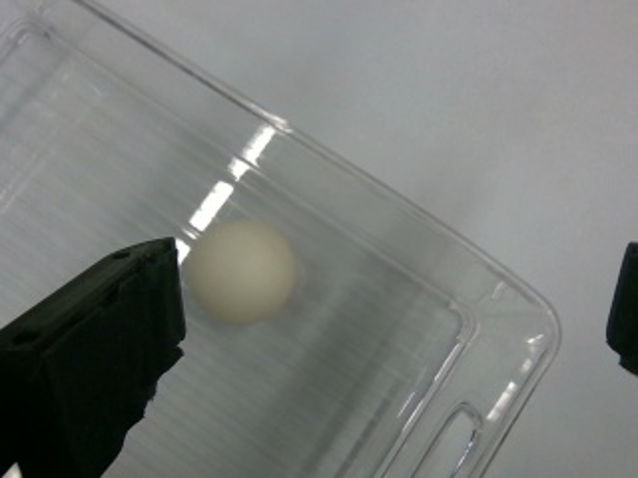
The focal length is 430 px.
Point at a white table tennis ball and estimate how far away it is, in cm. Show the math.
Pixel: (242, 263)
Opposite edges: (204, 233), (279, 308)
Apparent span = sqrt((279 - 204)^2 + (308 - 233)^2) = 106 px
True span ≈ 4.7 cm
Distance = focal length * true span / apparent span = 430 * 4.7 / 106 = 19.1 cm
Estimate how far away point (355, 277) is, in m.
0.19
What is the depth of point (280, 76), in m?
0.20
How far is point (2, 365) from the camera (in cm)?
5.5
